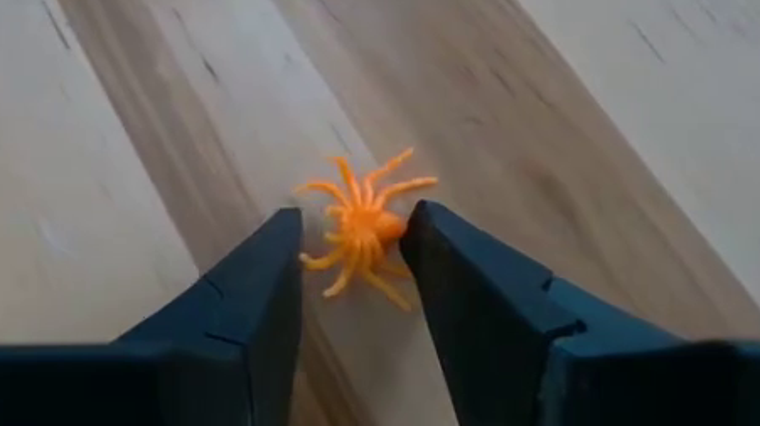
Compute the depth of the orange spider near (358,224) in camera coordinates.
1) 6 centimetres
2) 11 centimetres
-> 2) 11 centimetres
